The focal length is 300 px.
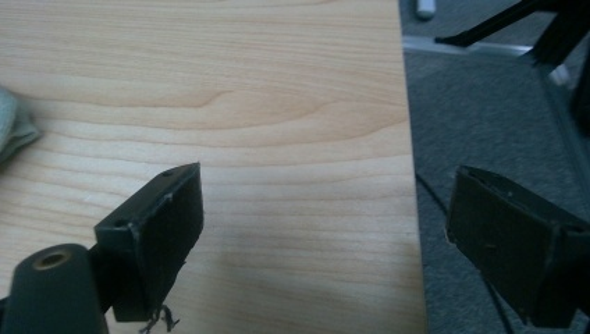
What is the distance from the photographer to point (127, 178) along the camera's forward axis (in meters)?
0.127

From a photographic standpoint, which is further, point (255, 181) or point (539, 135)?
point (539, 135)

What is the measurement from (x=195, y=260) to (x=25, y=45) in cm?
17.8

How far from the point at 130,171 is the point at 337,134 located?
0.093 m

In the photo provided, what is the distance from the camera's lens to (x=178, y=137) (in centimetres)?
14.0

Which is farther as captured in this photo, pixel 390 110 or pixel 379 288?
pixel 390 110

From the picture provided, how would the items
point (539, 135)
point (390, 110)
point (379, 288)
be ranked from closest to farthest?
point (379, 288), point (390, 110), point (539, 135)

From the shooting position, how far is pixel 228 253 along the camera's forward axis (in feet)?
0.360

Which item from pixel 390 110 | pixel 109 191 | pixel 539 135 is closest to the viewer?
pixel 109 191

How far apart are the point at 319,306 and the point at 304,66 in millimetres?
125

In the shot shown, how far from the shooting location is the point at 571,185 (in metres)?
0.801

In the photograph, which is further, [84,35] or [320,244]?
[84,35]

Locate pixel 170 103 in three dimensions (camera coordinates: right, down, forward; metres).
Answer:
(-0.063, -0.032, 0.152)

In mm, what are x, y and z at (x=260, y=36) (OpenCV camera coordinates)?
(-21, -80, 185)

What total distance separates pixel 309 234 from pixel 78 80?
150 millimetres

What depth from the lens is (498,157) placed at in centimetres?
85.6

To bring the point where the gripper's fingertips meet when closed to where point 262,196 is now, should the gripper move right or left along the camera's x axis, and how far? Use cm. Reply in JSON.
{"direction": "left", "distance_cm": 2.2}

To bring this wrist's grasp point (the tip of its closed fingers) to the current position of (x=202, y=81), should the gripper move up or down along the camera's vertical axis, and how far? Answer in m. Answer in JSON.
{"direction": "up", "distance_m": 0.052}

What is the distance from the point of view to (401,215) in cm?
11.9

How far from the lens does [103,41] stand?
182mm

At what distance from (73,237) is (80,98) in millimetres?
79

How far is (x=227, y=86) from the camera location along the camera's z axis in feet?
0.524

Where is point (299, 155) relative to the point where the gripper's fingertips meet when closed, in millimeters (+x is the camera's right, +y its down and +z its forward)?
(-6, -12, 23)

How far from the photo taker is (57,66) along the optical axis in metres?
0.168

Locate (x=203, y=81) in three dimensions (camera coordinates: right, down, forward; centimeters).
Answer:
(-4.9, -4.6, 16.2)

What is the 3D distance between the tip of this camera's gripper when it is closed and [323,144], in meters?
0.032

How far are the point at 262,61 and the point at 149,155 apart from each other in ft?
0.265
